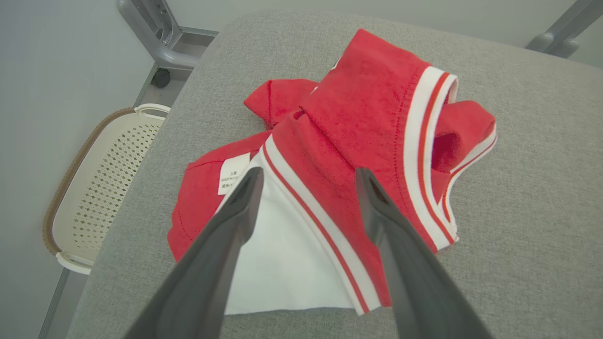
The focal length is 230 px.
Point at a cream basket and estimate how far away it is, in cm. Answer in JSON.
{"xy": [93, 188], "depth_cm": 44.8}
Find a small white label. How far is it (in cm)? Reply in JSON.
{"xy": [234, 173], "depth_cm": 17.6}
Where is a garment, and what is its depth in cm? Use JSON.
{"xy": [357, 132], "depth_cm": 13.4}
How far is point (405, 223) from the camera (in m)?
0.074
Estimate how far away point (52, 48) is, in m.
0.359
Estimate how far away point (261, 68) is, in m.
0.253
